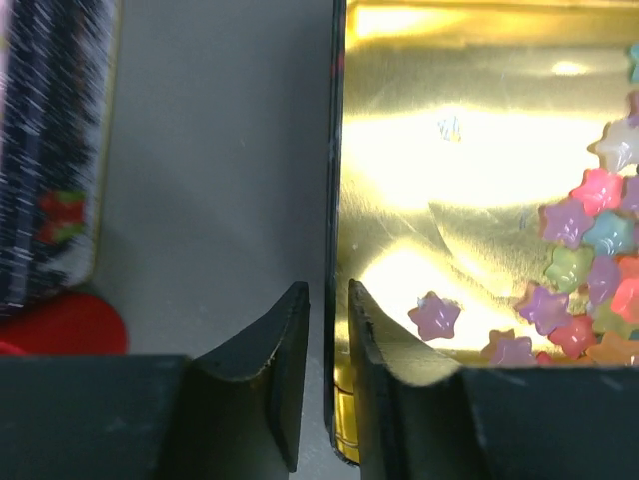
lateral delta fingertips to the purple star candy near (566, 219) right by 106 millimetres
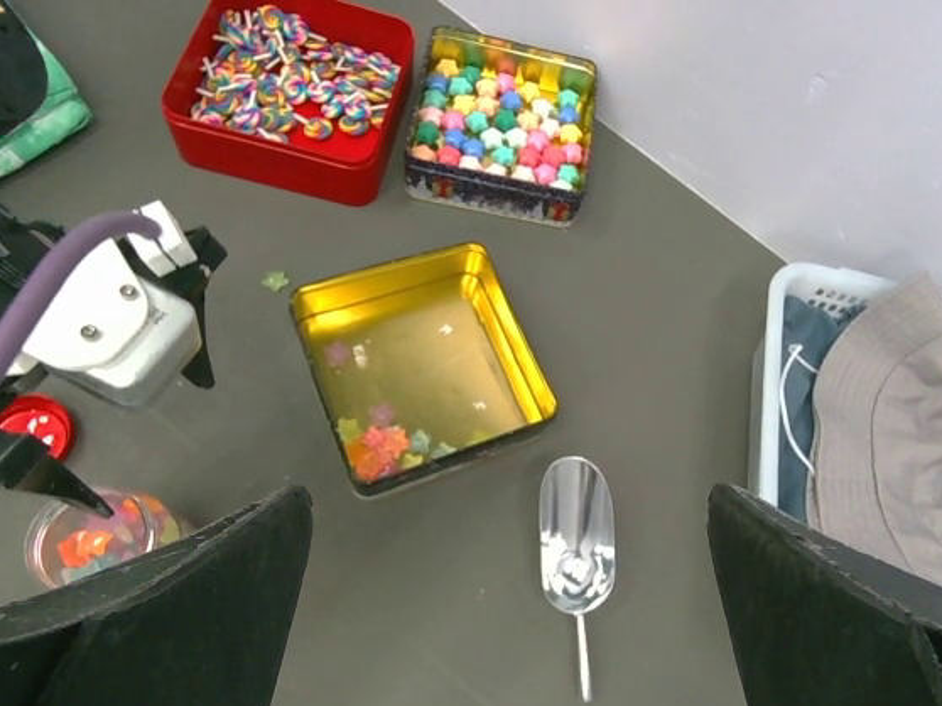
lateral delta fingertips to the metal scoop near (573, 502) right by 40 millimetres
